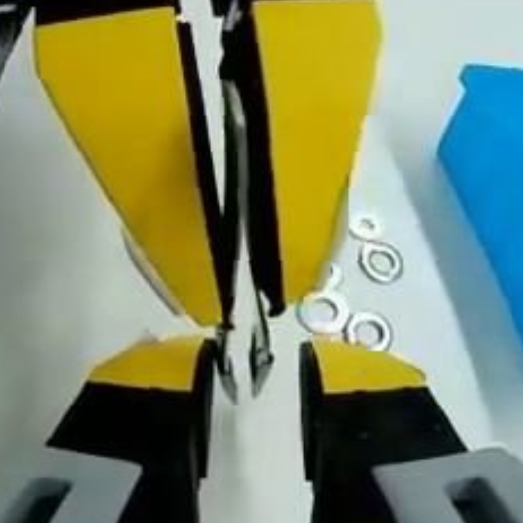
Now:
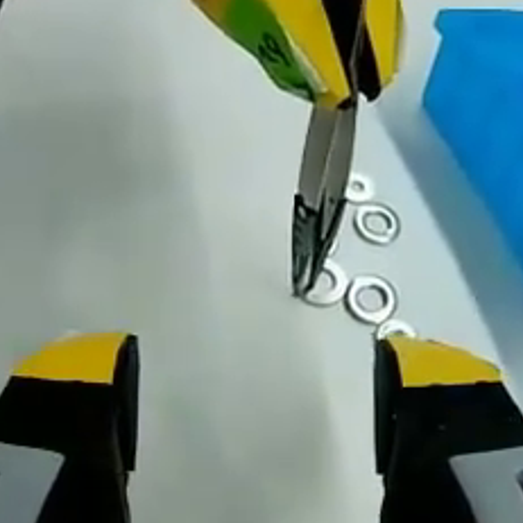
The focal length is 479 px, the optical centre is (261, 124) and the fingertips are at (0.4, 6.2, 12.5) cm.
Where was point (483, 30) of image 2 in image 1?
[501, 87]
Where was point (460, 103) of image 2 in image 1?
[471, 156]
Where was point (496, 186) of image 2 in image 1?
[498, 240]
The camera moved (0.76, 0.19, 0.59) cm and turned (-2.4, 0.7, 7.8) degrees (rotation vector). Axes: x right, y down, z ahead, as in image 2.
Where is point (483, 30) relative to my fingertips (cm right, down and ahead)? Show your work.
In image 1: (501, 87)
Lens distortion: too large to triangulate
Depth ≈ 22.9 cm
Right of the camera ≈ 11.6 cm
Down from the camera ≈ -4.9 cm
Offset = (right, down, depth) - fingertips = (11.6, -4.9, 22.9) - (0.4, 6.2, 12.5) = (11.2, -11.1, 10.4) cm
Is that point where the fingertips would close? no
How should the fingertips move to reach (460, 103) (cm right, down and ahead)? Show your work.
In image 1: (471, 156)
Lens distortion: too large to triangulate
Depth ≈ 21.1 cm
Right of the camera ≈ 9.3 cm
Down from the camera ≈ -1.0 cm
Offset = (right, down, depth) - fingertips = (9.3, -1.0, 21.1) - (0.4, 6.2, 12.5) = (8.9, -7.2, 8.6) cm
Is that point where the fingertips would close? no
